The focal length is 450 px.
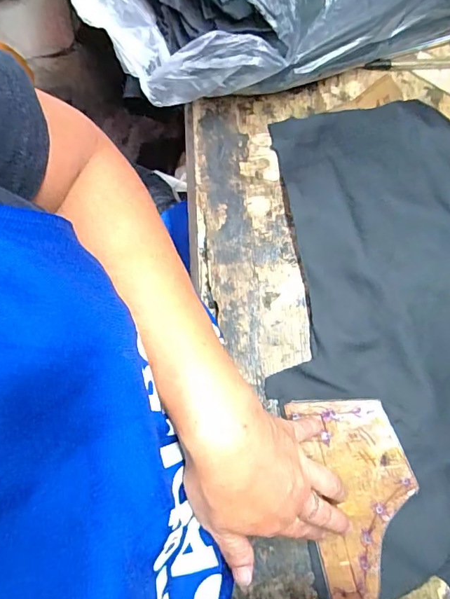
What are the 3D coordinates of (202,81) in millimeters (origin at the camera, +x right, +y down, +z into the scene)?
(-17, -169, 349)

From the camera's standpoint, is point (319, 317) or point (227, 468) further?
point (319, 317)

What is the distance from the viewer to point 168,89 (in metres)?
0.37

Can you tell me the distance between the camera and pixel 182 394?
0.24 metres

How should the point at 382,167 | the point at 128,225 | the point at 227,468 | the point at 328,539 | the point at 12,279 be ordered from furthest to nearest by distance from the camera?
the point at 382,167
the point at 328,539
the point at 128,225
the point at 227,468
the point at 12,279

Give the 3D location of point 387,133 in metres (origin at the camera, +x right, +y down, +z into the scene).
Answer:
(0.140, -0.142, 0.376)

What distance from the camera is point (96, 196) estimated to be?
0.880 ft

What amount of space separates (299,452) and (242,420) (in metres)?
0.07

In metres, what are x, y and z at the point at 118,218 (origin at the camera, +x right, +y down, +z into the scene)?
(-0.061, -0.047, 0.266)

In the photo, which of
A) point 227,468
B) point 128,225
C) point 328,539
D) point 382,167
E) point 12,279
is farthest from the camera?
point 382,167

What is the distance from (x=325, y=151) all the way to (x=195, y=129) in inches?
4.59

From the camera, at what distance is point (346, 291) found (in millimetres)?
356

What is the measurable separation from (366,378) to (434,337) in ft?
0.21

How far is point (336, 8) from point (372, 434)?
1.079 ft

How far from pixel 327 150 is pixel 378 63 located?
3.96 inches

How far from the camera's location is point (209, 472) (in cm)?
24.1

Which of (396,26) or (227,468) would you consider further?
(396,26)

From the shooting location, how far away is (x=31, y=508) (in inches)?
6.42

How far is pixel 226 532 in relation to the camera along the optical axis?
0.27 meters

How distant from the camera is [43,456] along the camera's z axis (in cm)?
16.5

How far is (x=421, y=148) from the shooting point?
0.37 meters

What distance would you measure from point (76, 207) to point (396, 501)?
0.985ft

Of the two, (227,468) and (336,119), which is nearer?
(227,468)
